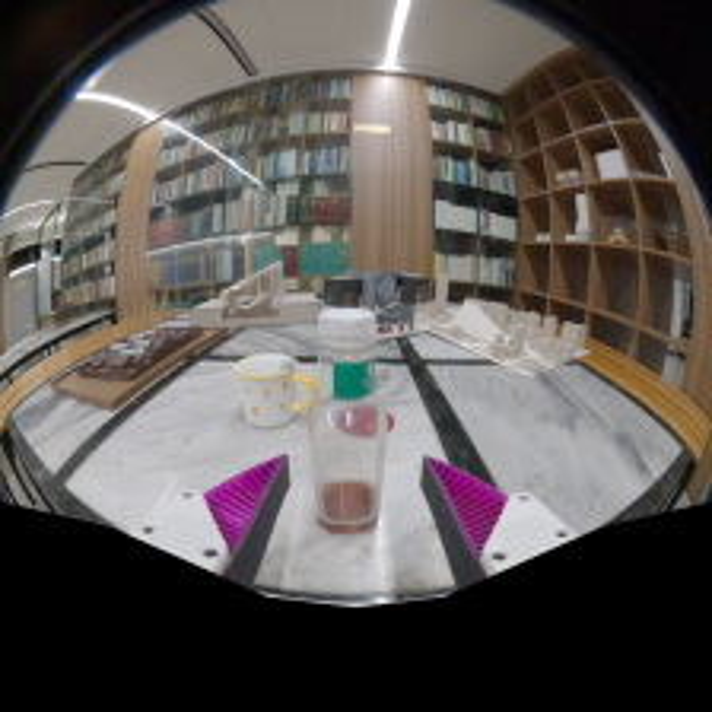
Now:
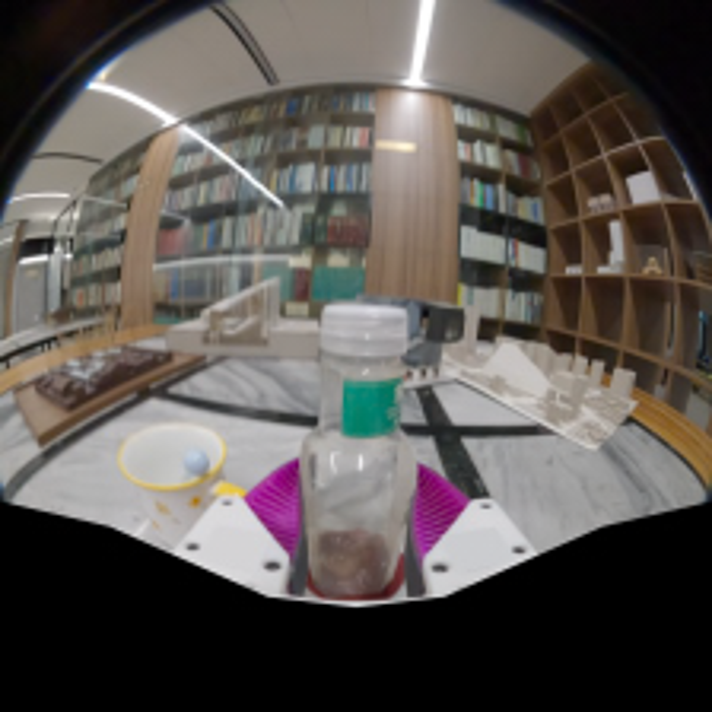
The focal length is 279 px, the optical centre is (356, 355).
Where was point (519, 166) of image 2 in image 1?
[491, 142]
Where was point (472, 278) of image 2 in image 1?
[447, 246]
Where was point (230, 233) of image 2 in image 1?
[220, 219]
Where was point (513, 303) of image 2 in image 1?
[486, 268]
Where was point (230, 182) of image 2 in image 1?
[217, 171]
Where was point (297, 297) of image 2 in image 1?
[287, 272]
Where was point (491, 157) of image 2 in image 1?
[462, 135]
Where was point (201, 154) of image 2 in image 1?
[186, 146]
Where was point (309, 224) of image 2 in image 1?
[294, 205]
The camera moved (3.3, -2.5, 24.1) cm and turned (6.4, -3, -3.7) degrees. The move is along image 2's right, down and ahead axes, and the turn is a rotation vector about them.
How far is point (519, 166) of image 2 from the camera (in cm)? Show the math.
Match in image 1: (491, 142)
Lens distortion: too large to triangulate
Depth ≈ 185.6 cm
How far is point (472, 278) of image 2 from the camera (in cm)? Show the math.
Match in image 1: (447, 246)
Lens distortion: too large to triangulate
Depth ≈ 247.3 cm
